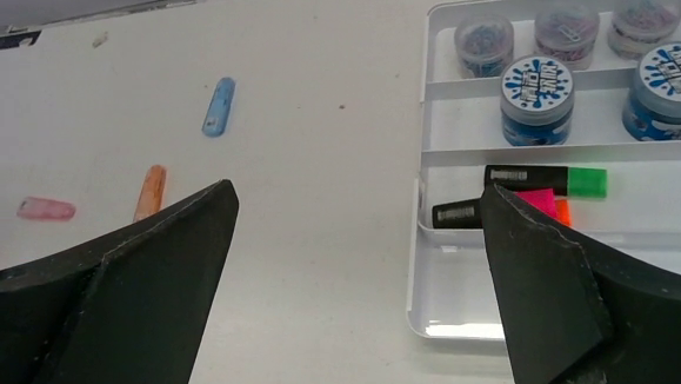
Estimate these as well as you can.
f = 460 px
For alignment with the white rectangular plastic tray at (678, 198), is a rightward move of the end effector required? Answer: Yes
Teleop check — nudging the hand 10 inches forward, would it still be short of the white rectangular plastic tray at (678, 198)? Answer: No
